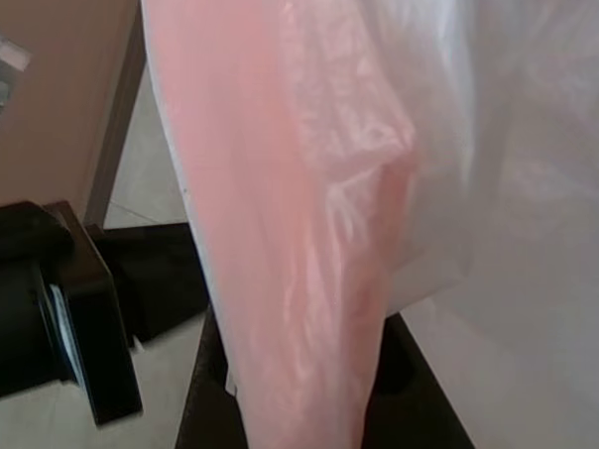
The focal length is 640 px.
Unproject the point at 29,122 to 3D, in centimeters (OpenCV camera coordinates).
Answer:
(-32.3, -12.2, 72.7)

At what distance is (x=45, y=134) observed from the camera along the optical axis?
0.75 m

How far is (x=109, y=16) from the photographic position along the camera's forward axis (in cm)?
77.1

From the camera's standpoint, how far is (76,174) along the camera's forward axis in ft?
2.65

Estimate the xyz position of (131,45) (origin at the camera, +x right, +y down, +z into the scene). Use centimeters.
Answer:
(-22.1, -23.5, 81.3)

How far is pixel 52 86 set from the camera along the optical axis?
73.7 centimetres

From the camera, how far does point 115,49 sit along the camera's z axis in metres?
0.79

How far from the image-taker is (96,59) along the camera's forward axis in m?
0.78

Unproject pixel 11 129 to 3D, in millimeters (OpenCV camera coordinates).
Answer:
(-337, -112, 711)

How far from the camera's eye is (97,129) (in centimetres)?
81.0

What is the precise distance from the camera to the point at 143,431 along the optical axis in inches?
31.51

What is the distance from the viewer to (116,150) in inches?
33.20
